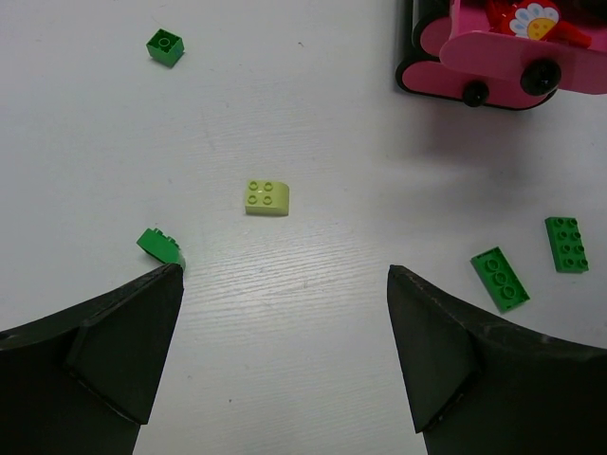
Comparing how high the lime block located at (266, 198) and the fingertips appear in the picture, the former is higher.
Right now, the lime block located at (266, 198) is 257mm from the gripper tips.
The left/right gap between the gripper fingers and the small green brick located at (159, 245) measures 128mm to the left.
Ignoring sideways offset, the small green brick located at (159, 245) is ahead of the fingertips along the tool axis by 135mm.
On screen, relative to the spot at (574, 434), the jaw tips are higher.
